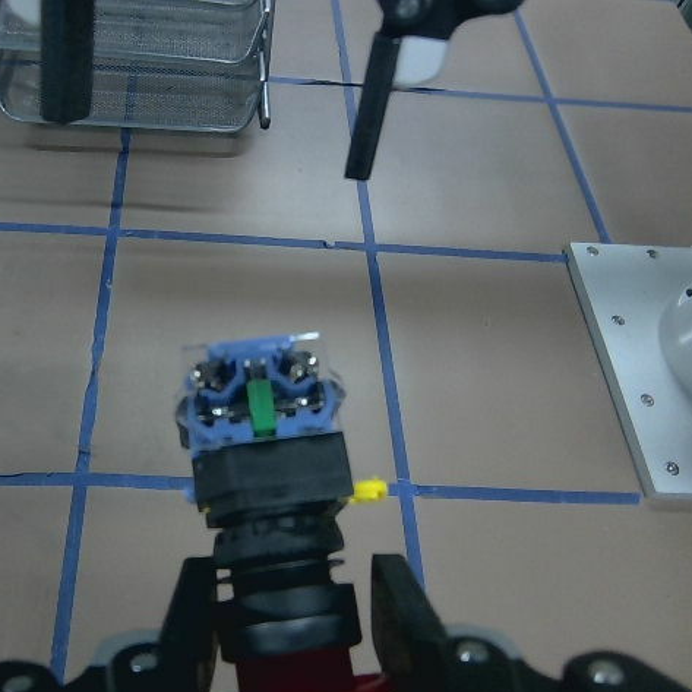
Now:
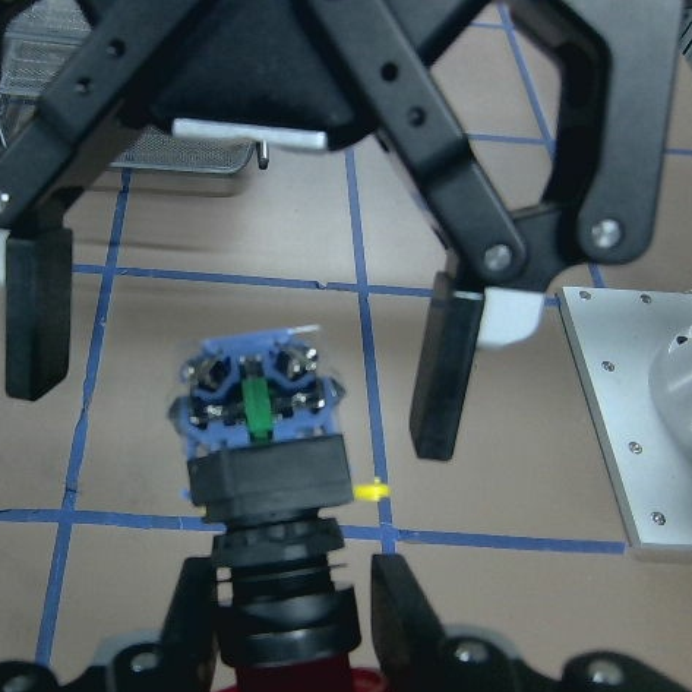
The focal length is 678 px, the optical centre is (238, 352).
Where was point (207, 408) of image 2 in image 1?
moved
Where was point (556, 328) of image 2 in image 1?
[565, 284]
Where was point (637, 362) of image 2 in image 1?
[646, 315]
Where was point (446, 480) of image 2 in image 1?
[462, 436]
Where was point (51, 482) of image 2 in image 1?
[64, 445]
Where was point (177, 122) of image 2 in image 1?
moved
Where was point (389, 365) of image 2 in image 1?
[401, 323]
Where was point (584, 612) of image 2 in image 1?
[602, 562]
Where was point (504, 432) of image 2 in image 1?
[517, 387]
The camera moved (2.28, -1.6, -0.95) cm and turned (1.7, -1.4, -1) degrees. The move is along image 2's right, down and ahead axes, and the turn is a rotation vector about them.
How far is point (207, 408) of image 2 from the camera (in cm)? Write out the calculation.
Same point in image 1: it moved, so can't triangulate
Depth by eye: about 13.9 cm
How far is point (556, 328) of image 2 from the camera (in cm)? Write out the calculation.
Same point in image 1: (565, 284)
Lens distortion: small
Without the rotation = (565, 284) rotated by (-1.7, 1.4, 1) degrees = (586, 309)
Parallax in x = 586 - 556 = 30 px
Pixels from centre = 586 - 238 = 348 px
Depth = (focal length * move right - pixels from centre * move ahead) / parallax = (678 * 2.28 - 348 * (-0.95)) / 30 = (1545.84 - (-330.6)) / 30 = 1876.44 / 30 = 62.5 cm
